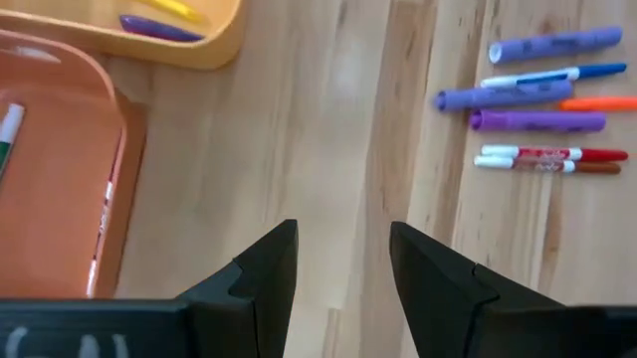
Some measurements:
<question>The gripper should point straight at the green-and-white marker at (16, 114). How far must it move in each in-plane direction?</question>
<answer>24.4cm left and 2.0cm up.</answer>
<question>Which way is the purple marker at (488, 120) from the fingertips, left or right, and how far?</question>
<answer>About 13.4cm right.</answer>
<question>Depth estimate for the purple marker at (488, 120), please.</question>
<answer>Maybe 27.8cm.</answer>
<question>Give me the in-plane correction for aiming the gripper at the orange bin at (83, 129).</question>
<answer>You'd go 20.0cm left and 0.8cm up.</answer>
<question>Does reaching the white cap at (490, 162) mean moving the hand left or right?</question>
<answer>Right.</answer>
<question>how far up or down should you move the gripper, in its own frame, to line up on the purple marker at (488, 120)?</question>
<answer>Jog 1.1cm up.</answer>
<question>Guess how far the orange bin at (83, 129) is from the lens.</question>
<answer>Somewhere near 25.5cm.</answer>
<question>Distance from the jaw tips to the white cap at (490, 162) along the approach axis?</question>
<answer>17.8cm ahead.</answer>
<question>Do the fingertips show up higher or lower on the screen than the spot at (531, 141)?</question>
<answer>In the photo, the fingertips appear lower than the spot at (531, 141).</answer>
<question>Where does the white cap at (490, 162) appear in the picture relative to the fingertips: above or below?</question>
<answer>The white cap at (490, 162) appears above the fingertips in the picture.</answer>
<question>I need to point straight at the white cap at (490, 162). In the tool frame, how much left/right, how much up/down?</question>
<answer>Move the gripper 14.0cm right and 2.5cm down.</answer>
